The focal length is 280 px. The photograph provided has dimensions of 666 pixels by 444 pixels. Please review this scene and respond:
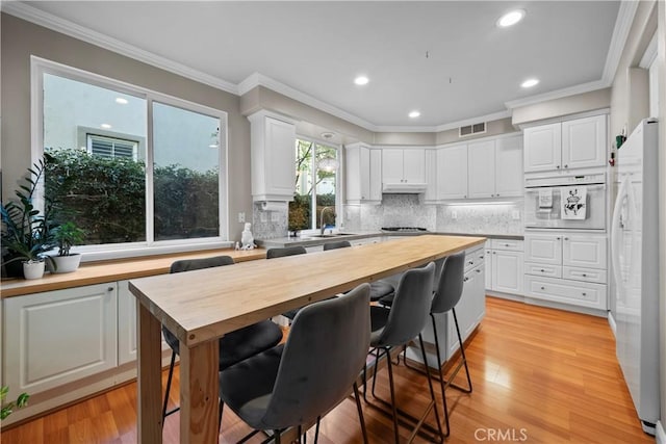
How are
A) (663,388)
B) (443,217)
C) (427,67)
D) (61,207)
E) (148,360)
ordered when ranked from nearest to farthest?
(148,360), (663,388), (61,207), (427,67), (443,217)

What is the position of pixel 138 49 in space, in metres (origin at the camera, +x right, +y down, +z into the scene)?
(-1.75, -1.56, 2.55)

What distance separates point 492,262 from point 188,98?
4.48 metres

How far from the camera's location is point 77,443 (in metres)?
1.55

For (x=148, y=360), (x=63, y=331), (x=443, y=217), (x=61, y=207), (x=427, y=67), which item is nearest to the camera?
(x=148, y=360)

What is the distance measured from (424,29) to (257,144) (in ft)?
6.70

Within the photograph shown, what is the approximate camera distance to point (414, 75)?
3105 millimetres

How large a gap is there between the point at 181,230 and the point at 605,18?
4155 mm

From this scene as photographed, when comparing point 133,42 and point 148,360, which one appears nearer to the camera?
point 148,360

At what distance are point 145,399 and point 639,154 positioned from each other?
9.09 feet

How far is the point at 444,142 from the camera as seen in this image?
4.95 m

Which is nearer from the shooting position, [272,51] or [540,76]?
[272,51]

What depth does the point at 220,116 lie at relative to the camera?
3260mm

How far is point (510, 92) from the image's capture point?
3533mm

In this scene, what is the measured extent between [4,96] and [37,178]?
615 mm

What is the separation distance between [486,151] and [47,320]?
530 centimetres

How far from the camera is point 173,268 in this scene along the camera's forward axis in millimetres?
1710

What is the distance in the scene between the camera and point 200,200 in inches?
125

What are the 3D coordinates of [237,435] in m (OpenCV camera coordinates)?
(-0.54, 1.21, 1.61)

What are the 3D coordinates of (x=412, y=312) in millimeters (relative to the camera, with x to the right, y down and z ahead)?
(376, 428, 1341)

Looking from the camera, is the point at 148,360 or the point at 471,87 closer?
the point at 148,360

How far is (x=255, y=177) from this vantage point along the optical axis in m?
3.40

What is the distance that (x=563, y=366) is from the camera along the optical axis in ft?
7.52
